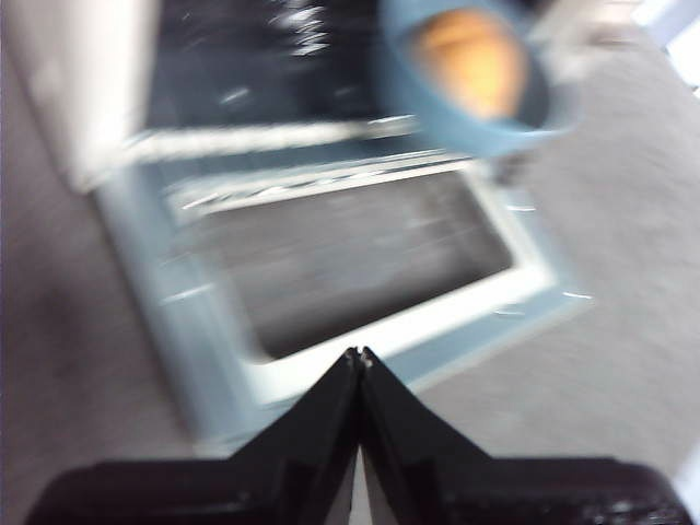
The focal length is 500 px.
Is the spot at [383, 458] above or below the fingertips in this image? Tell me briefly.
The spot at [383, 458] appears below the fingertips in the image.
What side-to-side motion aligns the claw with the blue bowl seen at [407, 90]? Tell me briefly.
Maybe 3.0 cm to the right.
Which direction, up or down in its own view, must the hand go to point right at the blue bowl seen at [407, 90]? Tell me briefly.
Camera frame says up.
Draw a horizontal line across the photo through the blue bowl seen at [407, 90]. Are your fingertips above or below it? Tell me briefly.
In the photo, the fingertips are below the blue bowl seen at [407, 90].
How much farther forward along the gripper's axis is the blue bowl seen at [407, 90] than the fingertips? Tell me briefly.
22.4 cm more.
